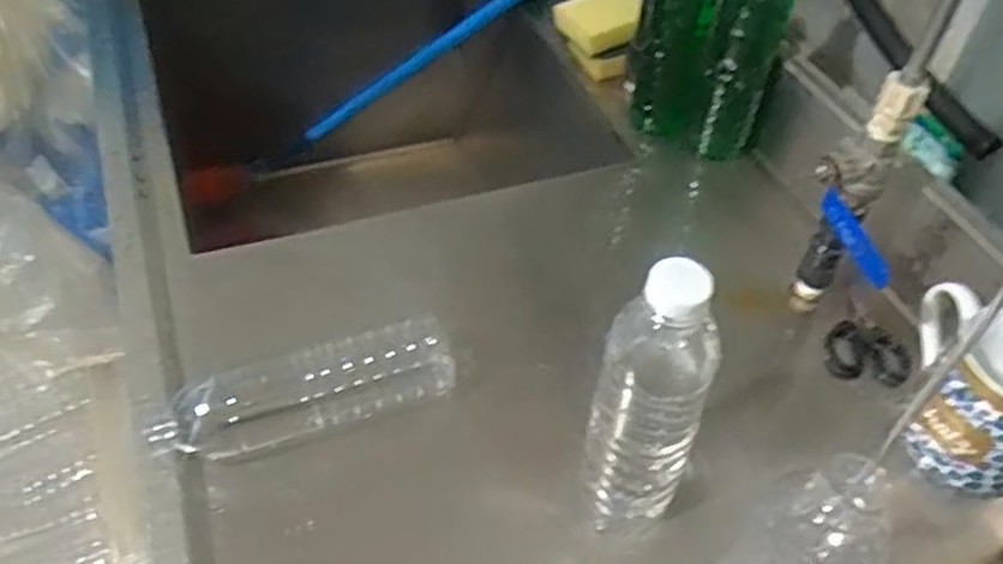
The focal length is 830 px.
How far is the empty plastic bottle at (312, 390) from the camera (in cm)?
58.8
